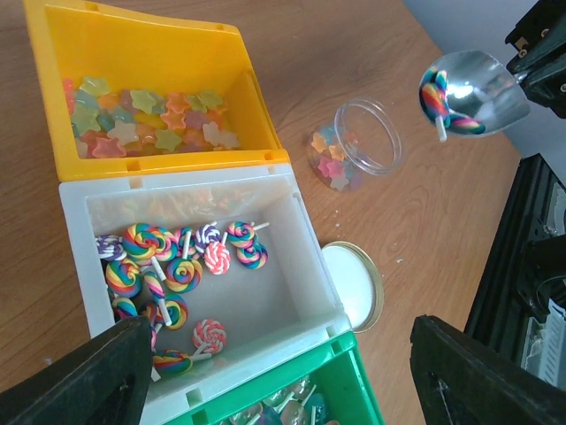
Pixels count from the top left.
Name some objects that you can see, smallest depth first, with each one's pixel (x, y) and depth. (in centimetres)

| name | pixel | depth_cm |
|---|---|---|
| colorful swirl lollipop | [123, 277] | 20.9 |
| colorful swirl lollipop | [167, 361] | 20.9 |
| yellow plastic bin | [74, 39] | 22.3 |
| star-shaped candy | [105, 147] | 24.1 |
| star-shaped candy | [85, 119] | 24.6 |
| star-shaped candy | [125, 133] | 25.9 |
| star-shaped candy | [95, 87] | 26.0 |
| colorful swirl lollipop | [207, 234] | 26.6 |
| star-shaped candy | [141, 100] | 27.7 |
| white plastic bin | [271, 314] | 28.0 |
| colorful swirl lollipop | [241, 235] | 28.1 |
| star-shaped candy | [166, 139] | 28.3 |
| colorful swirl lollipop | [256, 256] | 28.4 |
| star-shaped candy | [174, 120] | 29.4 |
| star-shaped candy | [178, 103] | 30.2 |
| star-shaped candy | [195, 104] | 31.0 |
| star-shaped candy | [210, 99] | 31.7 |
| star-shaped candy | [318, 142] | 37.0 |
| star-shaped candy | [339, 183] | 37.0 |
| clear plastic jar | [361, 142] | 42.8 |

